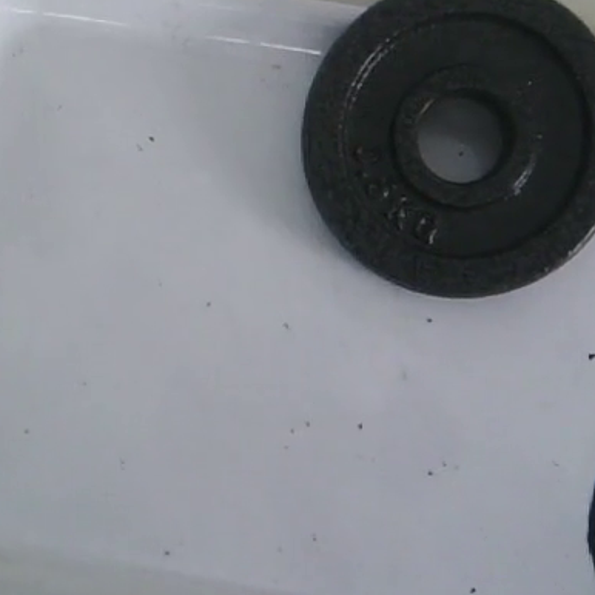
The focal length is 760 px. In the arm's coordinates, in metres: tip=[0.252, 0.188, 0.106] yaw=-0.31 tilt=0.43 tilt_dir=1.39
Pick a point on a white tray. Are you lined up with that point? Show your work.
White tray: pixel (182, 333)
Spot straight below the gripper: (297, 417)
Offset right in the image: about -0.036 m
Offset up in the image: about 0.024 m
Image right, in the arm's axes = (cos(yaw), sin(yaw)) = (cos(-0.31), sin(-0.31)) = (0.952, -0.305)
Image up, in the arm's axes = (-sin(yaw), cos(yaw)) = (0.305, 0.952)
Move = offset right * image right + offset up * image up = -0.036 * (0.952, -0.305) + 0.024 * (0.305, 0.952) = (-0.027, 0.034) m
Goal = tip + move = (0.252, 0.188) + (-0.027, 0.034) = (0.225, 0.222) m
Distance to move = sqrt((-0.027)^2 + 0.034^2) = 0.043 m
Lined up (within 0.02 m)? 0.043 >= 0.02, so no
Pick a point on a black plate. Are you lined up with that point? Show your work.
Black plate: pixel (466, 134)
Spot straight below the gripper: (297, 417)
Offset right in the image: about 0.047 m
Offset up in the image: about 0.083 m
Image right, in the arm's axes = (cos(yaw), sin(yaw)) = (cos(-0.31), sin(-0.31)) = (0.952, -0.305)
Image up, in the arm's axes = (-sin(yaw), cos(yaw)) = (0.305, 0.952)
Move = offset right * image right + offset up * image up = 0.047 * (0.952, -0.305) + 0.083 * (0.305, 0.952) = (0.070, 0.065) m
Goal = tip + move = (0.252, 0.188) + (0.070, 0.065) = (0.322, 0.253) m
Distance to move = sqrt(0.070^2 + 0.065^2) = 0.096 m
Lined up (within 0.02 m)? 0.096 >= 0.02, so no
